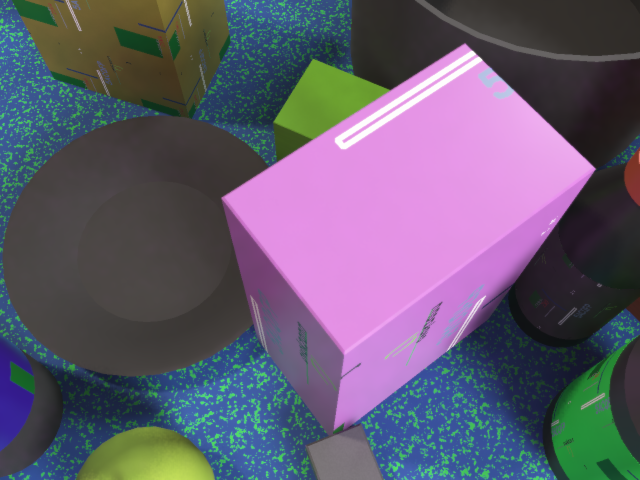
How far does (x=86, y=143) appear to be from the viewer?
0.40m

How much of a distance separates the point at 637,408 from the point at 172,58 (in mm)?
273

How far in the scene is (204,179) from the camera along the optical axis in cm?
40.1

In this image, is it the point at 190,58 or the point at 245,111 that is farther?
the point at 245,111

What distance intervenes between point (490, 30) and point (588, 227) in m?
0.21

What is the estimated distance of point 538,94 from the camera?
328mm

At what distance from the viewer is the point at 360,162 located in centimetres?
23.1

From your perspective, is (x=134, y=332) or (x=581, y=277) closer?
(x=581, y=277)

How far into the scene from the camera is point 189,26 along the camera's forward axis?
380mm

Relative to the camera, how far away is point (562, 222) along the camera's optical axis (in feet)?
0.98

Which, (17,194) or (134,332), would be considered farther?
(17,194)

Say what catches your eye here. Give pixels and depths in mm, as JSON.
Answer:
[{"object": "box", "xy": [397, 232], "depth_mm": 221}]

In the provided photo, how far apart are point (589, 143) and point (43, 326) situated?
29.5cm

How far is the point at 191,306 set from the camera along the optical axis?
1.225 ft

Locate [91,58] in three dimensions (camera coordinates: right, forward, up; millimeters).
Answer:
(-129, 400, 102)

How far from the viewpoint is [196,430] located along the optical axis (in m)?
0.35

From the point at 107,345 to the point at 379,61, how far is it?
0.20 m

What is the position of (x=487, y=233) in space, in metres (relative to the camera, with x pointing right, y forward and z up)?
(0.052, 0.221, 0.002)
